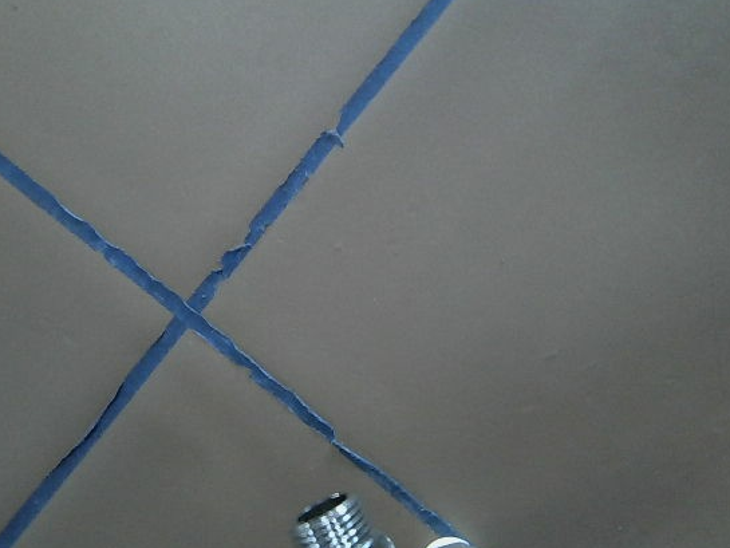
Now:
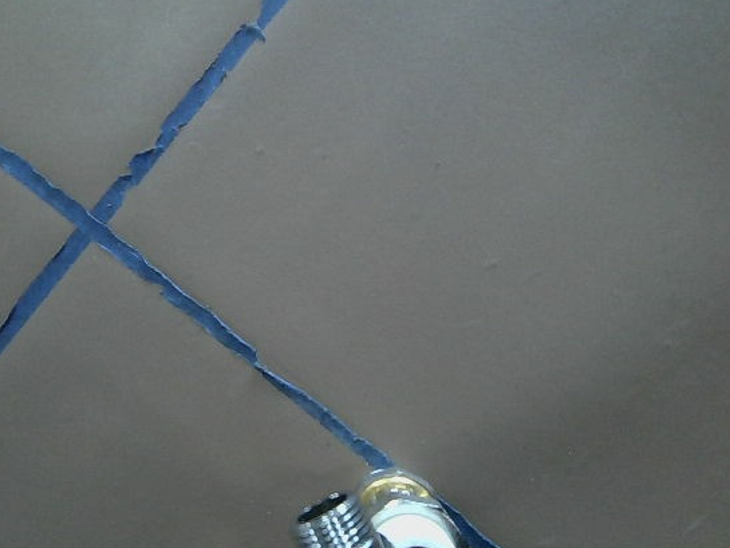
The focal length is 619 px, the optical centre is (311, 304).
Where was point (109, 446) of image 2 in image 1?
[204, 510]
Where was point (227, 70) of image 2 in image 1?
[308, 174]
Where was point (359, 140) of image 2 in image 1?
[429, 238]
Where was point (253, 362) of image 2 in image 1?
[331, 439]
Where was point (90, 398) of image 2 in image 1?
[187, 467]
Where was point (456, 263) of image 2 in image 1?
[517, 353]
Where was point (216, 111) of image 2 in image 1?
[298, 212]
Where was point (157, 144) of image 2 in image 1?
[245, 242]
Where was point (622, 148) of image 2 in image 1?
[677, 247]
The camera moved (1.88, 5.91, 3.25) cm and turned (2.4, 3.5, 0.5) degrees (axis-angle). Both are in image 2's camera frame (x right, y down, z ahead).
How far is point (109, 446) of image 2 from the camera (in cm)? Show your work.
In image 1: (204, 510)
Lens distortion: small
With the camera's turn undone = (204, 510) rotated by (-2.4, -3.5, -0.5) degrees = (165, 543)
Parallax in y = 543 − 446 = 97 px
Pixels from centre = 543 − 304 = 239 px
Depth = (focal length × move down − pixels from centre × move ahead) ÷ parallax = (619 × 5.91 − 239 × 3.25) ÷ 97 = (3658.29 − 776.75) ÷ 97 = 2881.54 ÷ 97 = 29.7 cm
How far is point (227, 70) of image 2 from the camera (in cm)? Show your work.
In image 1: (308, 174)
Lens distortion: small
With the camera's turn undone = (308, 174) rotated by (-2.4, -3.5, -0.5) degrees = (269, 201)
Parallax in y = 201 − 70 = 131 px
Pixels from centre = 201 − 304 = -103 px
Depth = (focal length × move down − pixels from centre × move ahead) ÷ parallax = (619 × 5.91 − (-103) × 3.25) ÷ 131 = (3658.29 − (-334.75)) ÷ 131 = 3993.04 ÷ 131 = 30.5 cm
